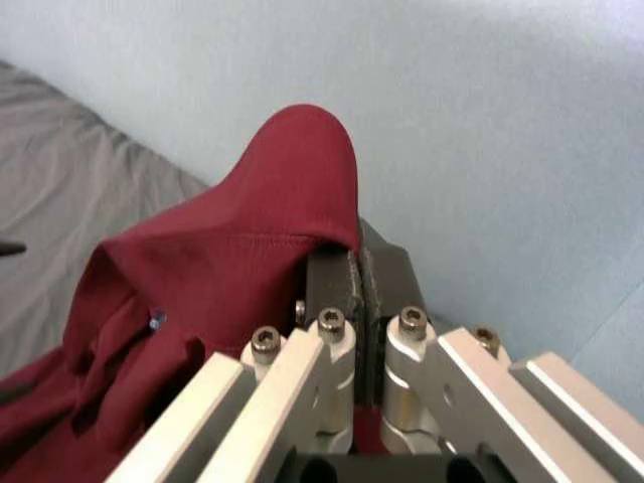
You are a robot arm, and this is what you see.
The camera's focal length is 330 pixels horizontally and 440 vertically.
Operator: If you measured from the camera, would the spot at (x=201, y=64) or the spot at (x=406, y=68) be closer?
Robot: The spot at (x=406, y=68)
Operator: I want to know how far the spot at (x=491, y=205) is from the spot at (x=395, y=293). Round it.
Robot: Approximately 39 cm
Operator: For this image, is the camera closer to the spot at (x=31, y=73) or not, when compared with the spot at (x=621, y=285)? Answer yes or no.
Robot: No
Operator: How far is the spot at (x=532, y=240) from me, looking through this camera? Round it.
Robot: Approximately 42 cm
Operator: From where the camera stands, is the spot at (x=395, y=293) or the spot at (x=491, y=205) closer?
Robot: The spot at (x=395, y=293)
